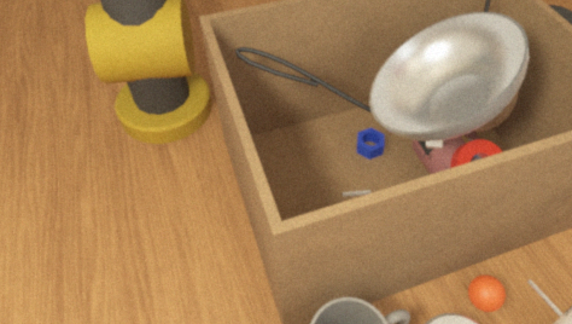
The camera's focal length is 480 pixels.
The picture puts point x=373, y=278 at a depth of 51.1 centimeters.
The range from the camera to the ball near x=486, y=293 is 52.6 centimeters.
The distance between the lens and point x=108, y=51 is 60.7 centimeters.
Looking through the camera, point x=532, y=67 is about 58.9 centimeters away.
